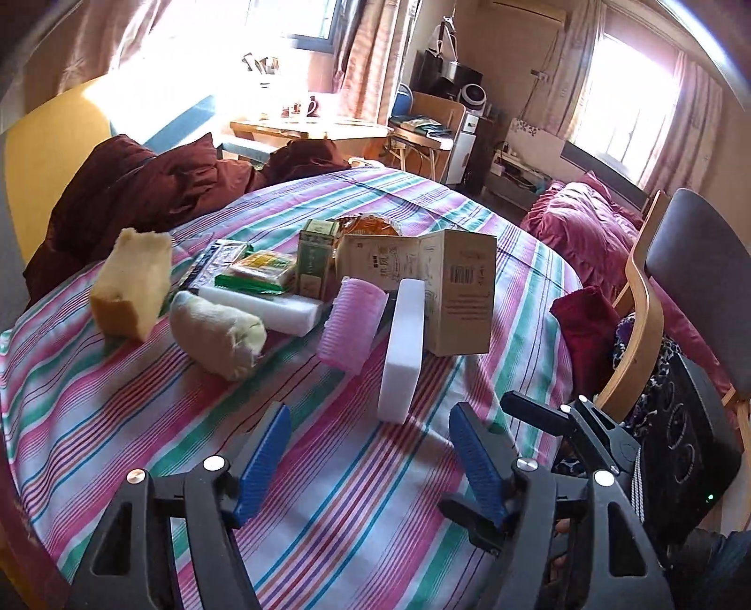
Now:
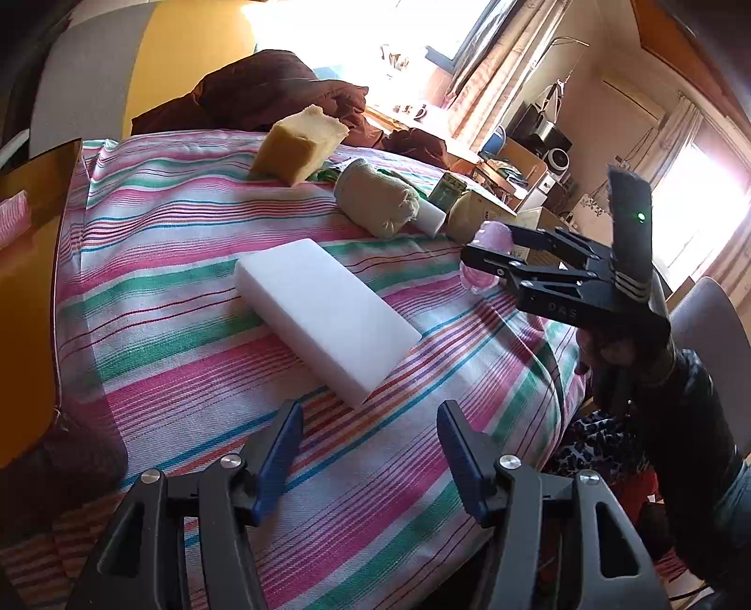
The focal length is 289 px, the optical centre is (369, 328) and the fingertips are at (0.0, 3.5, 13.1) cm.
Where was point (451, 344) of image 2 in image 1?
[348, 515]
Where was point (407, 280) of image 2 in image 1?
[286, 438]
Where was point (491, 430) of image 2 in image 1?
[409, 597]
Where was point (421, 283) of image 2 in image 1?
[304, 430]
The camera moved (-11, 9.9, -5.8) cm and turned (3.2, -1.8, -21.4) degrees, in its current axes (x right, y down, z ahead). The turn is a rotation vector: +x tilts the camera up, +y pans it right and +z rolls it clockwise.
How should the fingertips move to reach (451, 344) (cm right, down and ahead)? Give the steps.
Match in image 1: (348, 515)
Lens distortion: too large to triangulate
Depth by eye ≈ 20.0 cm
Right of the camera ≈ 5.9 cm
Down from the camera ≈ 1.1 cm
From the fingertips = (right, down, depth) − fingertips = (5.9, 1.1, 20.0) − (0.0, 3.5, 13.1) = (5.9, -2.4, 6.9) cm
Between the fingers? no
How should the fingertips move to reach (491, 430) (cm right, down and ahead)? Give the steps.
Match in image 1: (409, 597)
Lens distortion: too large to triangulate
Depth by eye ≈ 16.4 cm
Right of the camera ≈ 7.7 cm
Down from the camera ≈ 6.5 cm
From the fingertips = (right, down, depth) − fingertips = (7.7, 6.5, 16.4) − (0.0, 3.5, 13.1) = (7.7, 3.0, 3.3) cm
Between the fingers? no
